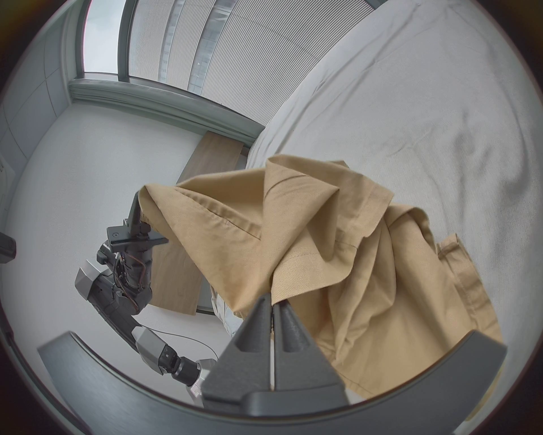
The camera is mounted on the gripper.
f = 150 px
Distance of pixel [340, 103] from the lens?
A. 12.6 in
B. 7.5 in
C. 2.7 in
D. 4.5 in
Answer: A.
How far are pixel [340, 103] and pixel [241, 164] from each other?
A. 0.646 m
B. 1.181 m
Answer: B.
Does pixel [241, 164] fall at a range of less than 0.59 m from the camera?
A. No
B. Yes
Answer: A.
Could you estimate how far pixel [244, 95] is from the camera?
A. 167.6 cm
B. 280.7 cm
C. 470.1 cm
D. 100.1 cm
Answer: D.
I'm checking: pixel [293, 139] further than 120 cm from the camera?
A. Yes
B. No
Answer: B.
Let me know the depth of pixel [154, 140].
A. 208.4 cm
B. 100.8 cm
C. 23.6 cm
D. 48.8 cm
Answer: B.
